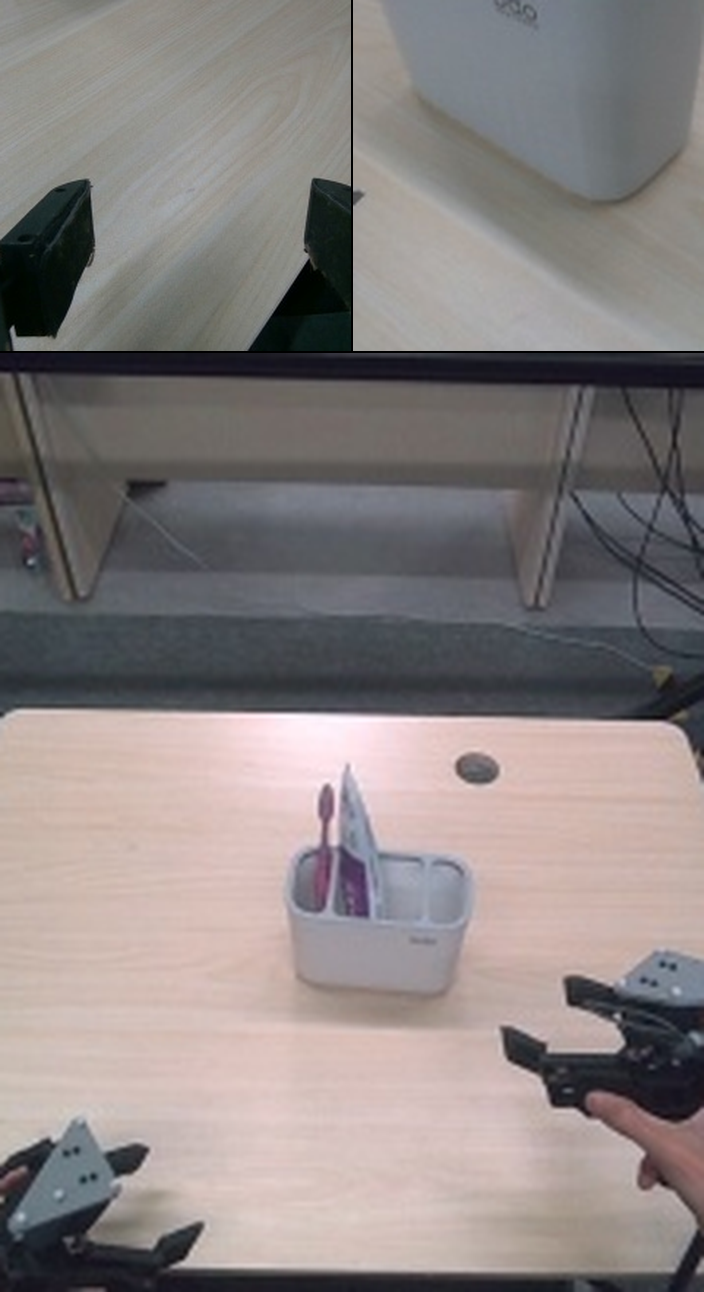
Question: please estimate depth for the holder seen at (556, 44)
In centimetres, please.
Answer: 19.4

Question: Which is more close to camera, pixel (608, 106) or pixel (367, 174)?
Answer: pixel (608, 106)

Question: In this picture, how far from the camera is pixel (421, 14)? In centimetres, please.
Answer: 24.6

